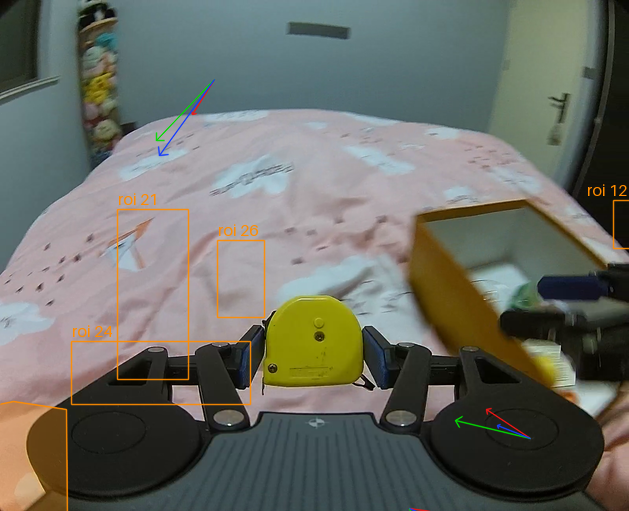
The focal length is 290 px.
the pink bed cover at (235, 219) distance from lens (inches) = 18.7
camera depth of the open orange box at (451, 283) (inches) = 11.2
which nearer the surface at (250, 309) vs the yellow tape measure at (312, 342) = yellow tape measure at (312, 342)
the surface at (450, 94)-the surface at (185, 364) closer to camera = surface at (185, 364)
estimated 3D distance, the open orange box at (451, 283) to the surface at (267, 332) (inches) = 8.6
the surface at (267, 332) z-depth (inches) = 5.6
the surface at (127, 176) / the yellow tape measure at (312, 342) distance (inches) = 25.7
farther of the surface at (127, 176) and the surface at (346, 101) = surface at (346, 101)
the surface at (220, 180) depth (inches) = 22.4
